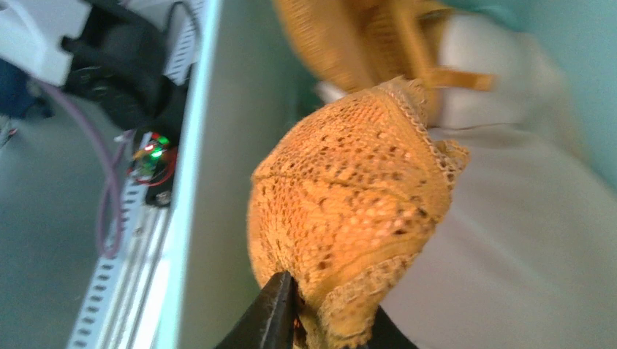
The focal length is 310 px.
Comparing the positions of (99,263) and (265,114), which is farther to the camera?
(99,263)

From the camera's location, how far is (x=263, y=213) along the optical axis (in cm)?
9.5

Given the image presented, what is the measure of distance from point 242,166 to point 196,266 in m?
0.072

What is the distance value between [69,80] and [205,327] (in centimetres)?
23.4

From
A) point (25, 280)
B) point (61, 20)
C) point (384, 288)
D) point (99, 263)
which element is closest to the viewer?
point (384, 288)

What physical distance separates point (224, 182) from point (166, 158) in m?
0.218

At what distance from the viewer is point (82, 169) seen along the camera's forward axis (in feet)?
1.429

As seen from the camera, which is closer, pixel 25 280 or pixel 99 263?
pixel 99 263

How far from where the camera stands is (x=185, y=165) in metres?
0.163

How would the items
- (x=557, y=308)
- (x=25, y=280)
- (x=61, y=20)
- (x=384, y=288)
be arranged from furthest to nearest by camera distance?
(x=25, y=280) → (x=61, y=20) → (x=557, y=308) → (x=384, y=288)

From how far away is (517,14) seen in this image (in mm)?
223

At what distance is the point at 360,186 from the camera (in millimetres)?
72

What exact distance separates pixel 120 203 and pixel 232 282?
28.5 centimetres

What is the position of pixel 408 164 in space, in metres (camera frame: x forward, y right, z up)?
(0.073, 0.023, 0.002)

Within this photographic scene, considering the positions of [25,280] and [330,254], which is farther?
[25,280]

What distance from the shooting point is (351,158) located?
0.255ft

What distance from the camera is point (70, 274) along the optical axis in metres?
0.368

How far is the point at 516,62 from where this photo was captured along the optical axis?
0.184 m

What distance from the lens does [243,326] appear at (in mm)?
62

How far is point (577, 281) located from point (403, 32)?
0.192 m

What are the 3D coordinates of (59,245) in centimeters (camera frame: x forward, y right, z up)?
(39.5, -31.6, -9.1)

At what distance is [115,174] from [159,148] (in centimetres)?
9.0

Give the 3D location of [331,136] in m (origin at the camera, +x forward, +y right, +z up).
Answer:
(0.086, 0.006, 0.010)
